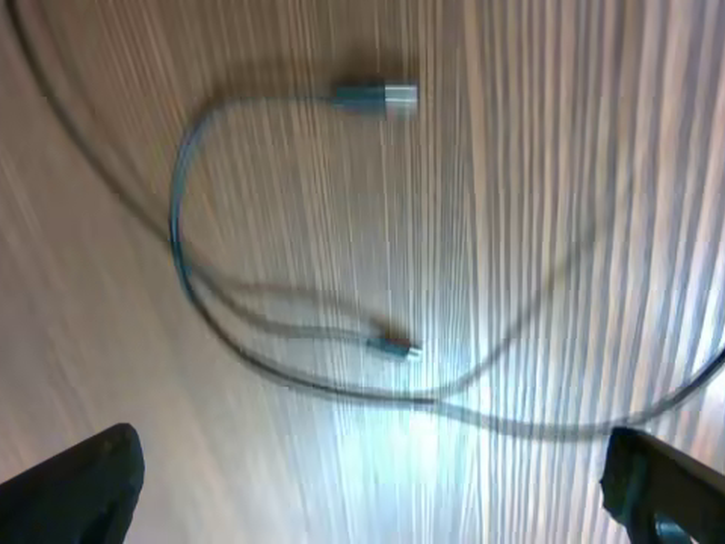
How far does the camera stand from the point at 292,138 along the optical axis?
21.3 cm

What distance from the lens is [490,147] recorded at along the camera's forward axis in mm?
197

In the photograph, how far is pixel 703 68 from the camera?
0.553 ft

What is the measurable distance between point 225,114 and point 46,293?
0.536 feet

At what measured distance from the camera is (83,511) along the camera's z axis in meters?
0.079

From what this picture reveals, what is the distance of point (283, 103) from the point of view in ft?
0.678

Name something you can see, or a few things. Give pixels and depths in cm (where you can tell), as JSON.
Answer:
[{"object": "separate cable", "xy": [175, 216]}, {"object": "table", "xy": [552, 227], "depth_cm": 20.7}]

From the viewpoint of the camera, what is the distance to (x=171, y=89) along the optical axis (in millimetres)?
214

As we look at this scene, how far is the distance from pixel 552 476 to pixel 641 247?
145 mm

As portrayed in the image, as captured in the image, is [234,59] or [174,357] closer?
[234,59]

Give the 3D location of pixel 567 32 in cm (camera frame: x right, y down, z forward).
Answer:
(7.4, -8.6, 17.3)

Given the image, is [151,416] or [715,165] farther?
[151,416]

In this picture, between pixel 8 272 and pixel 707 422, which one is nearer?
pixel 707 422

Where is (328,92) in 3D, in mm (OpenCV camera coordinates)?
(-14, -73, 201)

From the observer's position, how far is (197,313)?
0.269 m

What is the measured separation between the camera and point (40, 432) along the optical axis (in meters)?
0.348

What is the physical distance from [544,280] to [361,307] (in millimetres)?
88
